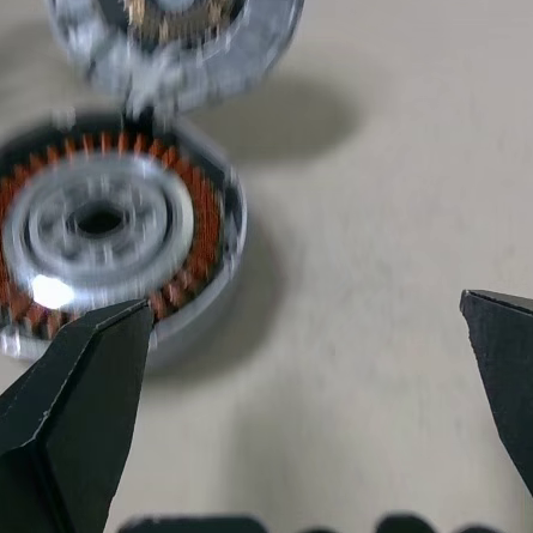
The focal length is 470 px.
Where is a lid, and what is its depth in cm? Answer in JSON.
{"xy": [171, 43], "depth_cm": 16.4}
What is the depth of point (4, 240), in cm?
14.3
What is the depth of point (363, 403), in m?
0.151
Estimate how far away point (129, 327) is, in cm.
9.1
